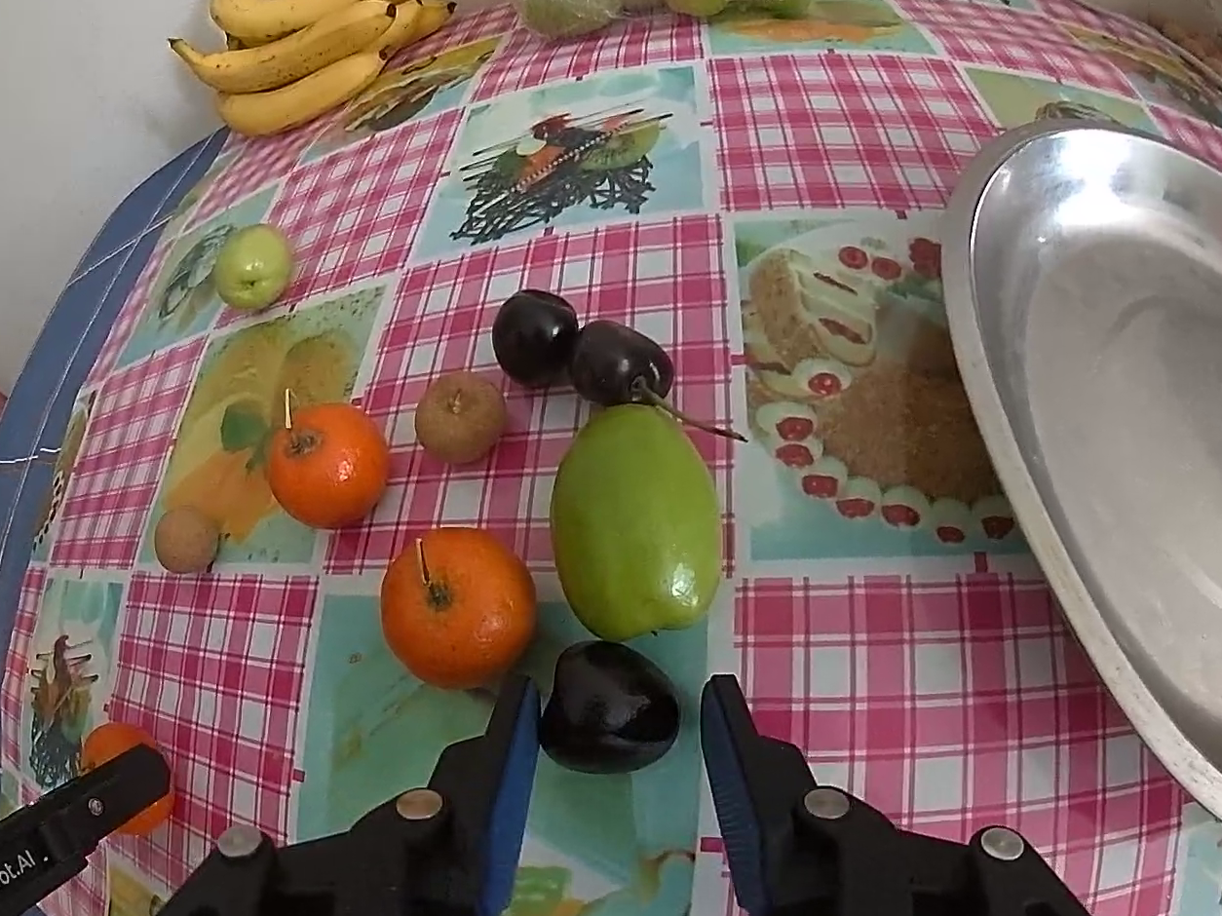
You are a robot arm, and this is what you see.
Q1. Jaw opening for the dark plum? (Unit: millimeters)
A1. 28

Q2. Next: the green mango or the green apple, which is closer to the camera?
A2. green mango

